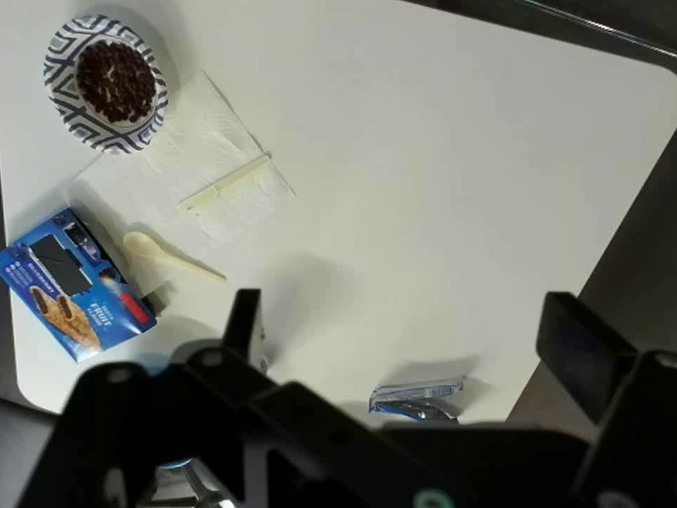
the bowl @ (111, 136) or the blue box @ (54, 265) farther away:
the blue box
the blue box @ (54, 265) measured width:
20 cm
the blue box @ (54, 265) to the bowl @ (111, 136) dist:
22 cm
